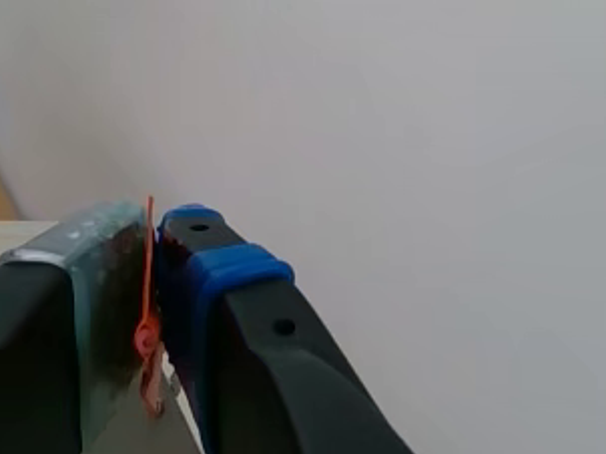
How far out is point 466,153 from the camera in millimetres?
655

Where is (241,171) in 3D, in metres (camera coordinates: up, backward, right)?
(0.055, -0.784, -0.062)

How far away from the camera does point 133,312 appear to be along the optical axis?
122 mm

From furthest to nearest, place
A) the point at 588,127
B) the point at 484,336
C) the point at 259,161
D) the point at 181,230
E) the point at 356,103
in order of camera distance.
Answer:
the point at 259,161
the point at 356,103
the point at 484,336
the point at 588,127
the point at 181,230

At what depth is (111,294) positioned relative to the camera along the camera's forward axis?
112 mm

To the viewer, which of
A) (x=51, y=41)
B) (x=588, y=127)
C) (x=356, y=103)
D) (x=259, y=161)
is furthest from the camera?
(x=51, y=41)

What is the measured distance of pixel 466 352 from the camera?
658 mm

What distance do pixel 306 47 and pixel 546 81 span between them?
0.742 feet

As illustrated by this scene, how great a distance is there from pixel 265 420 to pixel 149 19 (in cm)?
82.4

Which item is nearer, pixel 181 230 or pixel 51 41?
pixel 181 230

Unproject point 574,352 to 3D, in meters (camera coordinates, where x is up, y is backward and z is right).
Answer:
(-0.094, -0.611, 0.203)

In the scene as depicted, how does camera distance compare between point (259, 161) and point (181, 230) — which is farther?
point (259, 161)

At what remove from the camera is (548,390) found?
622mm

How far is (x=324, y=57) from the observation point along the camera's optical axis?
728mm

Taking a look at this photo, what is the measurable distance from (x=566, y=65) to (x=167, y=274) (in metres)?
0.56

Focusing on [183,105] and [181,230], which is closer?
[181,230]

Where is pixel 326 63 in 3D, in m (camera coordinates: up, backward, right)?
(0.151, -0.727, 0.020)

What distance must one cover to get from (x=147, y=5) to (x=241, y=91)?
0.559 ft

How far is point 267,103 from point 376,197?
149mm

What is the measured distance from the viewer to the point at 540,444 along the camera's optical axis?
625mm

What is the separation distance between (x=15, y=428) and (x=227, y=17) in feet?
2.44

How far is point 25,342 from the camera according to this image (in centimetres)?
8.6

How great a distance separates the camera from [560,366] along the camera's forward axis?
617 millimetres
